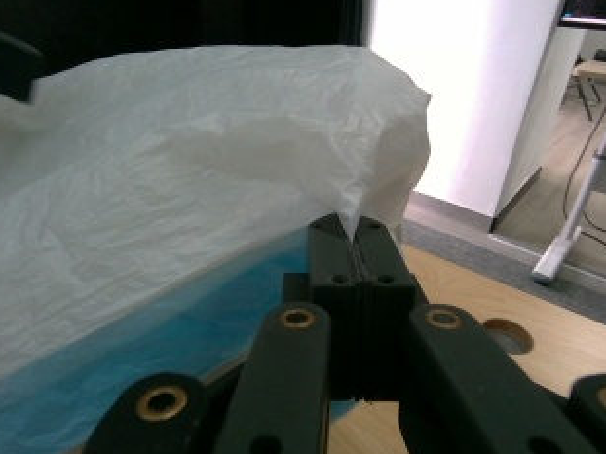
Operator: Point (x=73, y=53) or point (x=591, y=92), which one's closer?
Robot: Point (x=73, y=53)
Operator: Point (x=86, y=30) or point (x=396, y=43), which one's closer?
Robot: Point (x=86, y=30)
Operator: Estimate how far point (x=396, y=43) lies from point (x=466, y=24) in the physical scene. Report lengths in m.
Robot: 0.28 m
